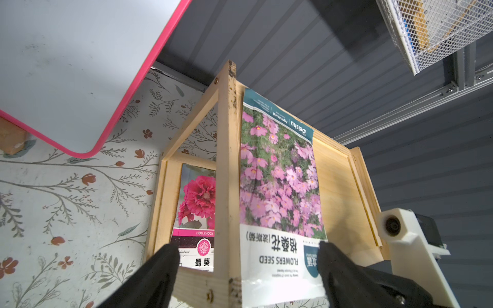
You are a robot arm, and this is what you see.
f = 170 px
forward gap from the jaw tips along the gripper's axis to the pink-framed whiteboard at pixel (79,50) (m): 0.123
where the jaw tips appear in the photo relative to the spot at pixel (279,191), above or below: below
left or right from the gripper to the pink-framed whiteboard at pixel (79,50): left
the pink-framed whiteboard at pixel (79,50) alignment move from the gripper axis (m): 0.156 left / 0.096 up
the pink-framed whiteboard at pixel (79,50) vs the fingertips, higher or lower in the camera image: higher
